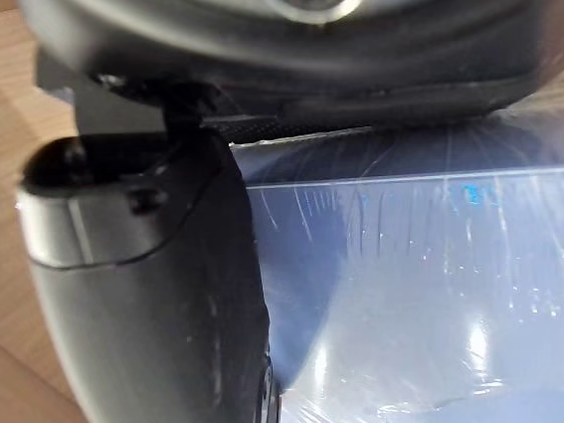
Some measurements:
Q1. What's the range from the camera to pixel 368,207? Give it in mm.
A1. I'd estimate 74 mm.

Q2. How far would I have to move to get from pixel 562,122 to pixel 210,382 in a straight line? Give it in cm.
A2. Best guess: 11.7 cm.

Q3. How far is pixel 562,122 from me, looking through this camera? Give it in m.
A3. Estimated at 0.080 m.

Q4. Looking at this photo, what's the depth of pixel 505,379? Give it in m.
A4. Estimated at 0.103 m.

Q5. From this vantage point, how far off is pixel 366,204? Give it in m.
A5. Approximately 0.073 m.

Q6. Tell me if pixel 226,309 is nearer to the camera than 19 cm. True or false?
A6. true

